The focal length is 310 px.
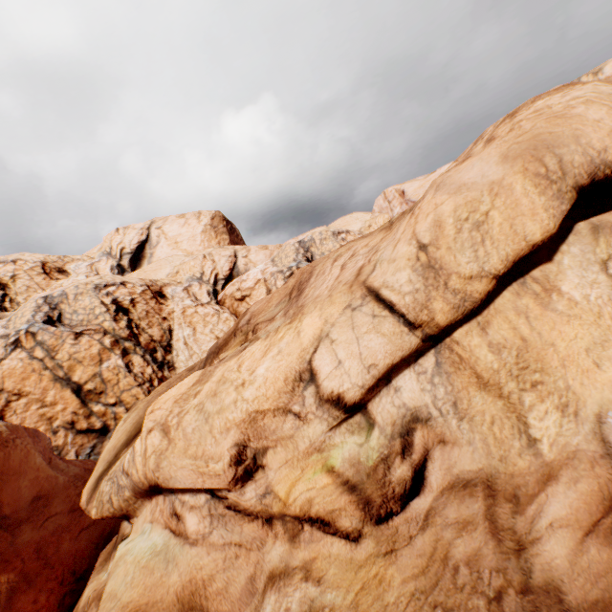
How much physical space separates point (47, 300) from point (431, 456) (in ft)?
119

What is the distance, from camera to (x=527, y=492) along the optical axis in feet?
17.2

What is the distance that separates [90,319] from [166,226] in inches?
1880

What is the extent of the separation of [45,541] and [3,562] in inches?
49.9

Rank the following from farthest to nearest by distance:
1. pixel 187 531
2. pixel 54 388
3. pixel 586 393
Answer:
1. pixel 54 388
2. pixel 187 531
3. pixel 586 393

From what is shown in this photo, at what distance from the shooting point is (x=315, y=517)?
650cm

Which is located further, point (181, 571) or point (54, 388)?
point (54, 388)

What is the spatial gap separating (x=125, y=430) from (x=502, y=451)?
11068mm

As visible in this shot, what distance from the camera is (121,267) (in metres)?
69.7

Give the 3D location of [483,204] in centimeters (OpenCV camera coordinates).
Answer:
(370, -213, 639)

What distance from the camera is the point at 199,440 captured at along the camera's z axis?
6.49 metres

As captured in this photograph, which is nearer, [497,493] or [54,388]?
[497,493]

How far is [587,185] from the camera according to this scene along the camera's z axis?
6.11m

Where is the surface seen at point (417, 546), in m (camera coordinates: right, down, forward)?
(2.18, 4.72, 6.00)

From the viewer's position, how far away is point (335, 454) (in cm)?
645

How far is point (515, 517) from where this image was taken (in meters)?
5.32

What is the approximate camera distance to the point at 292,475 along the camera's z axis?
6.55 m

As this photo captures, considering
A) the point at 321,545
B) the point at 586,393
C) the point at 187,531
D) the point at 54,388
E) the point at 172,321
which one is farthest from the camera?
the point at 172,321

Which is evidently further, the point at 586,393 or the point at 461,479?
the point at 461,479

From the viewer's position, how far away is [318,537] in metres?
6.46

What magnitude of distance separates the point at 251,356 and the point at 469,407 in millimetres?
4644

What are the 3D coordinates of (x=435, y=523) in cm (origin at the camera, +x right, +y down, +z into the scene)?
(255, 427, 601)

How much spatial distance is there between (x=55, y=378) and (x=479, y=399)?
3342 cm
